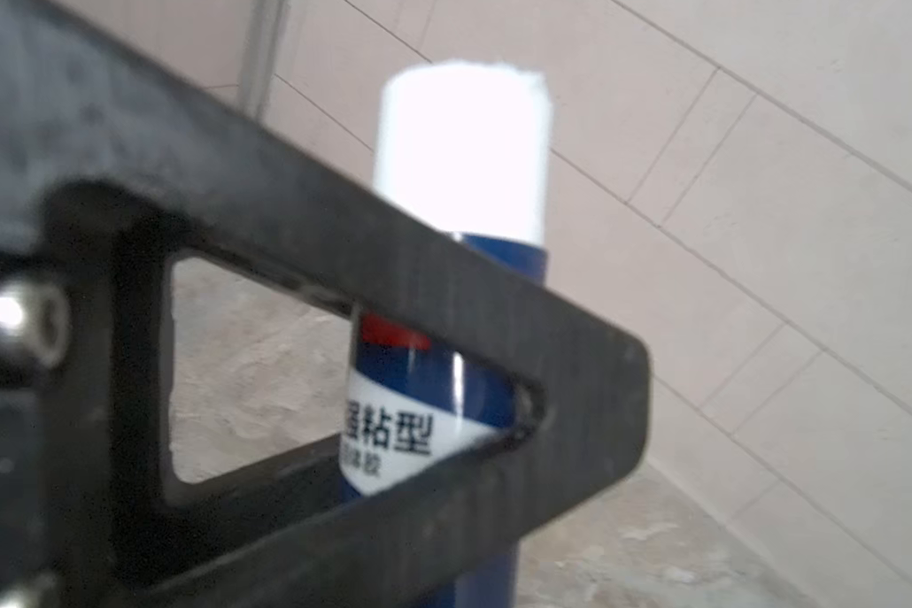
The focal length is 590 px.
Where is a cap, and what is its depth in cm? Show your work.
Position in the image: (462, 121)
Opposite edges: (376, 144), (548, 157)
Apparent span = √((548 - 376)² + (157 - 144)²) = 172 px
Actual span ≈ 2.1 cm
Distance = focal length · actual span / apparent span = 590 · 2.1 / 172 = 7.2 cm
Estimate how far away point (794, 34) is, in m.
0.469
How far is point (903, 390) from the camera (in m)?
0.513
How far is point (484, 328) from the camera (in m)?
0.060
